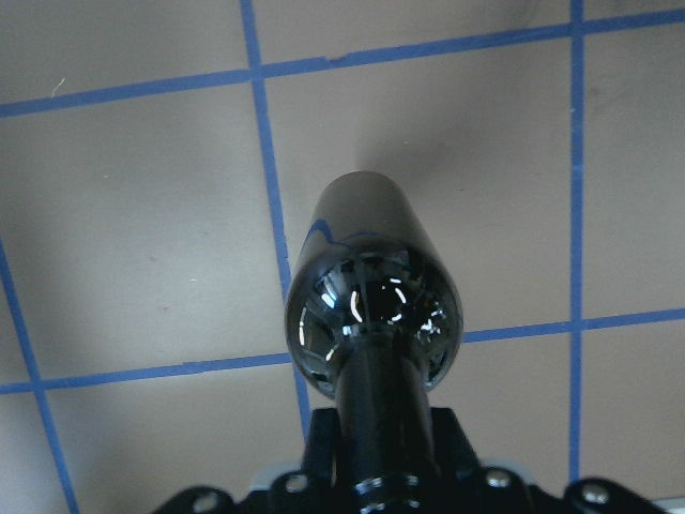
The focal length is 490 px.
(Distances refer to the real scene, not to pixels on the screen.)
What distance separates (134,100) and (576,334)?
416 millimetres

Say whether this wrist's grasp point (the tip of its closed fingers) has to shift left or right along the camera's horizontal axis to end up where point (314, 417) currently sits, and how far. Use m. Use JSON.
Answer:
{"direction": "left", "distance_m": 0.022}

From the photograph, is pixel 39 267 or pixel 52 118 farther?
pixel 39 267

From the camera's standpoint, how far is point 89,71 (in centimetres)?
38.2

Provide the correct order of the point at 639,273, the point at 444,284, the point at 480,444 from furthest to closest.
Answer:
the point at 480,444 > the point at 639,273 > the point at 444,284

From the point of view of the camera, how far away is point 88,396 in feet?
1.483

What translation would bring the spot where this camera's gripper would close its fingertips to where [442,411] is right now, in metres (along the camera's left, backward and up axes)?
(-0.018, 0.005, 0.011)

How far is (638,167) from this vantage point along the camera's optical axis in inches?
15.60

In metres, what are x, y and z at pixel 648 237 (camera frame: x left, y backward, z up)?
(-0.249, -0.410, 0.014)

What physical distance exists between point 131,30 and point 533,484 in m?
0.401

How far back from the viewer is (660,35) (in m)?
0.372

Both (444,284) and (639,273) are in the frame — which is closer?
(444,284)

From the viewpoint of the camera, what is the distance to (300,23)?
372 mm

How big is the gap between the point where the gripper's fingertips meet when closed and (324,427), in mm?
26

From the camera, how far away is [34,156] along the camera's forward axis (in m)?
0.399

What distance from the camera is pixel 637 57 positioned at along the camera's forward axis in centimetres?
37.6

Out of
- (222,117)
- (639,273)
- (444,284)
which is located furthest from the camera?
(639,273)

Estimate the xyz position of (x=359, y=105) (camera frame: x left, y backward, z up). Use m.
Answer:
(-0.008, -0.387, 0.116)

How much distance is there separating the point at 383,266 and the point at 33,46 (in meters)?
0.363

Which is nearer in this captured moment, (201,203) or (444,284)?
(444,284)

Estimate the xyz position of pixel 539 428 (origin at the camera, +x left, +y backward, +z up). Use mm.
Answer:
(-176, -456, -162)

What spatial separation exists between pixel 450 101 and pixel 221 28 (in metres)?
0.183

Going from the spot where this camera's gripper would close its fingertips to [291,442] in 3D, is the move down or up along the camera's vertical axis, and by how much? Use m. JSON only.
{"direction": "down", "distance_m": 0.117}

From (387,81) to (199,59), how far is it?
146mm

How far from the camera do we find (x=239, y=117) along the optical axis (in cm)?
39.0

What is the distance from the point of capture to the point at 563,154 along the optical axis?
394 millimetres

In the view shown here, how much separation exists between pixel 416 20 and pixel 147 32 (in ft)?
0.671
